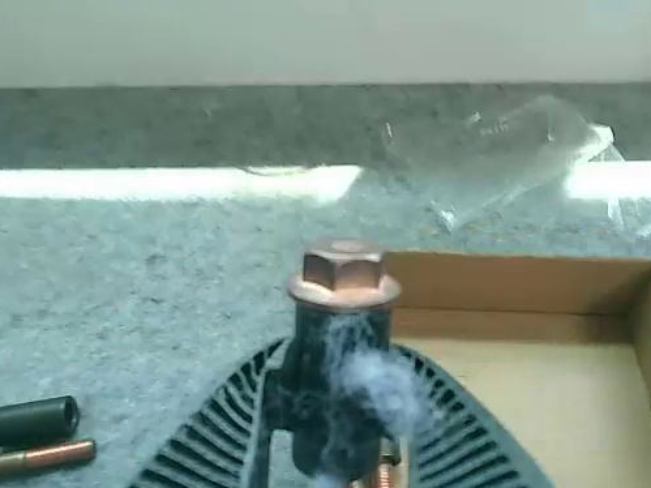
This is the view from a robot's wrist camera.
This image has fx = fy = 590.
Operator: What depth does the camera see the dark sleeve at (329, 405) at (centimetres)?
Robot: Around 10.6 centimetres.
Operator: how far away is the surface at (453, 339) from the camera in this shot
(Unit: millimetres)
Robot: The depth is 301 millimetres.
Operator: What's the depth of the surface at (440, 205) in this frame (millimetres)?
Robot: About 365 millimetres.
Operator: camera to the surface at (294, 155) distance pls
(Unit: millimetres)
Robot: About 409 millimetres from the camera.
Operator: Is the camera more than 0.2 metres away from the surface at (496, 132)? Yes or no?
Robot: Yes.
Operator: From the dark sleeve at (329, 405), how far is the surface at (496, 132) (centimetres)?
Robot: About 33.8 centimetres, straight-line.
